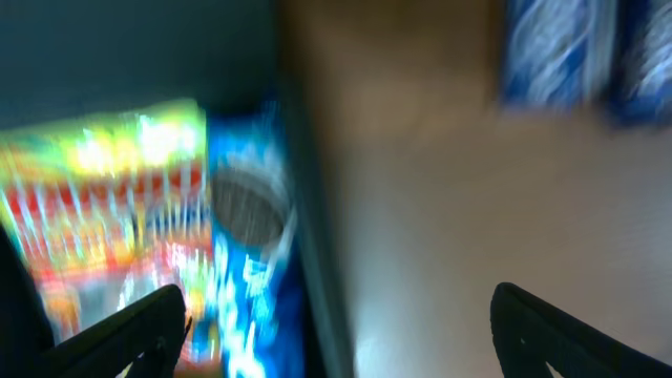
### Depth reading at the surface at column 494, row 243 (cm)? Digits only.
21.6

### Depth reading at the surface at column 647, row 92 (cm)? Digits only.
17.2

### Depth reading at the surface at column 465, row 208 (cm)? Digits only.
21.2

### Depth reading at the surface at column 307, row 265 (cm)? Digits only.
18.5

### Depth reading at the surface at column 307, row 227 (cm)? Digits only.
18.4

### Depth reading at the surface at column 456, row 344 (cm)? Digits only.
23.1

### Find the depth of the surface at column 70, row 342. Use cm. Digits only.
6.3

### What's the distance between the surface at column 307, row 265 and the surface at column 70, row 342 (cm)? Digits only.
12.8

